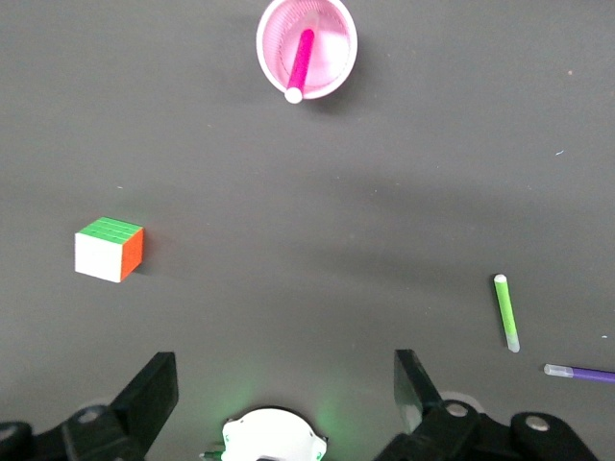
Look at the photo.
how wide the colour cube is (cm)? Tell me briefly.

Probably around 8.9 centimeters.

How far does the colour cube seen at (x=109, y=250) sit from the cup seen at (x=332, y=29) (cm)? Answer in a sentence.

They're about 38.1 centimeters apart.

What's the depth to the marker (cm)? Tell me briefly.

About 33.5 centimeters from the camera.

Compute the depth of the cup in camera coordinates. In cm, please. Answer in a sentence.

The camera is 39.8 centimeters from the cup.

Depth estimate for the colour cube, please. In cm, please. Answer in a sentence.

I'd say 47.9 centimeters.

